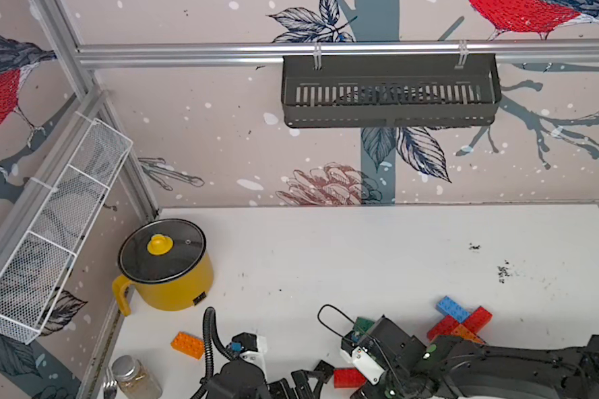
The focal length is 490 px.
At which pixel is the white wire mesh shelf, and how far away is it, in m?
(59, 216), 0.902 m
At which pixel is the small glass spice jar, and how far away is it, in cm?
(132, 375), 83.7 cm
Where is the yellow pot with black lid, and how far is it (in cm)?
(167, 264), 98.1 cm
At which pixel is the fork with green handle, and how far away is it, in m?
(110, 389), 0.921 m
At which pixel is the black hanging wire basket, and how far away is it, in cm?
(356, 90), 107.8 cm
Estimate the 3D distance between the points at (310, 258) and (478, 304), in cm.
40.2
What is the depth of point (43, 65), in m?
0.89
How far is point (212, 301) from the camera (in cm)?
107.1
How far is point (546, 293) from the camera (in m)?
1.07
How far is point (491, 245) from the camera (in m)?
1.16
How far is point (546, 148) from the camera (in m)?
1.15
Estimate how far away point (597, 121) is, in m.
1.09
